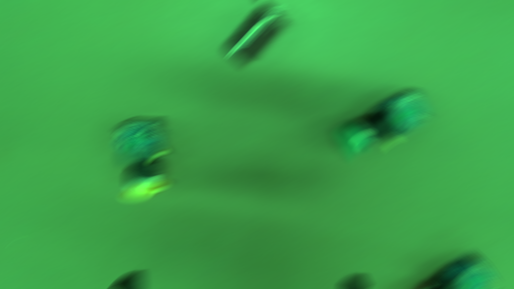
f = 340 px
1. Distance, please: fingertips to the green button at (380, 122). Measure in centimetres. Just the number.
23.2
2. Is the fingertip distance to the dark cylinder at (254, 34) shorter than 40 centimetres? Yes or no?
yes
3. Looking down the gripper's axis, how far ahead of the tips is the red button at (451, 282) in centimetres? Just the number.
21.7
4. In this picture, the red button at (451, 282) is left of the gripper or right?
right
